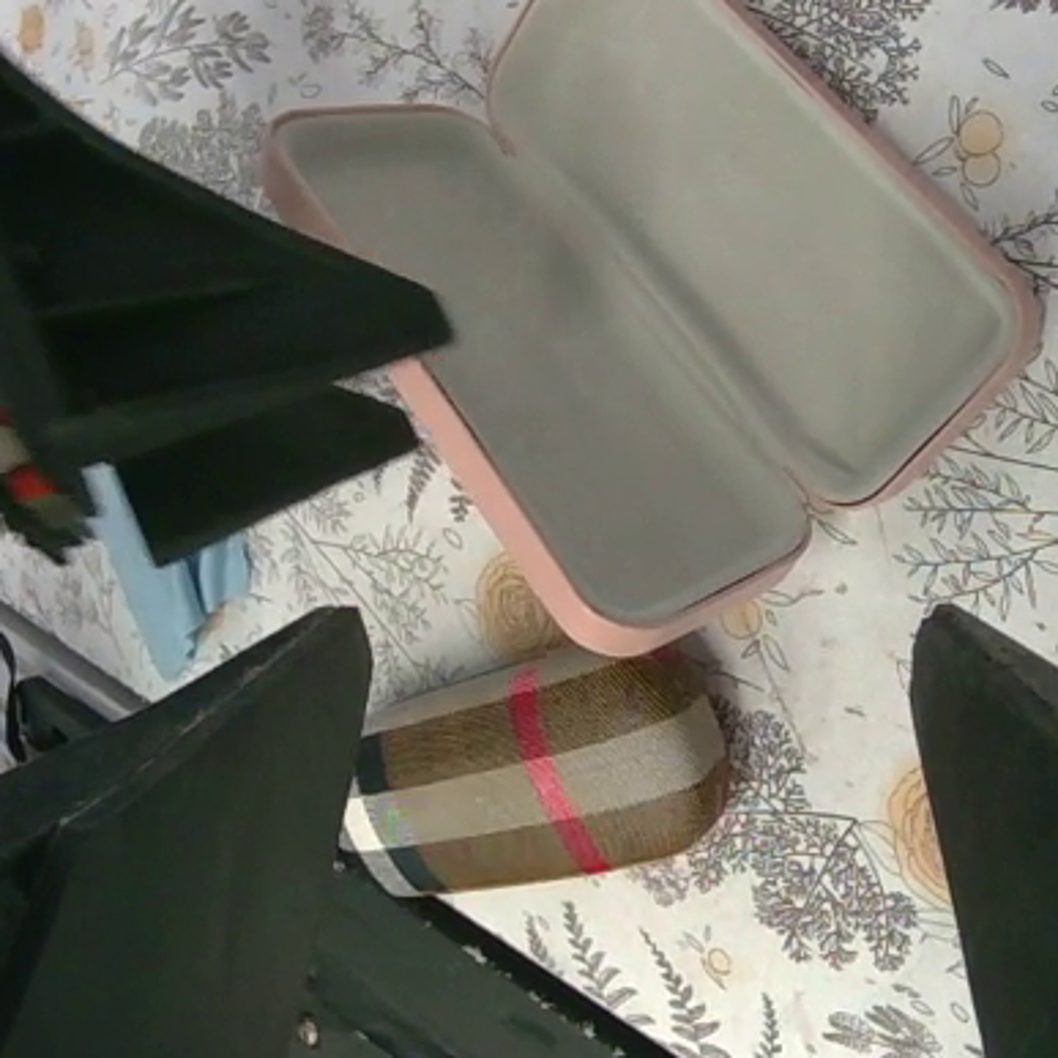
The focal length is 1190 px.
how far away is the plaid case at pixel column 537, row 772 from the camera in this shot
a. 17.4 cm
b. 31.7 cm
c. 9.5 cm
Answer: b
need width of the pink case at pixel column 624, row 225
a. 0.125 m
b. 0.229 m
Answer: a
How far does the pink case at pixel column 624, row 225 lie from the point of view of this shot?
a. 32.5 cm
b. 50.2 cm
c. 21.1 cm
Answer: a
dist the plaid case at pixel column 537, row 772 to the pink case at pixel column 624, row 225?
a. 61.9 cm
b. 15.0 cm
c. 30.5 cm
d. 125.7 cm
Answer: b
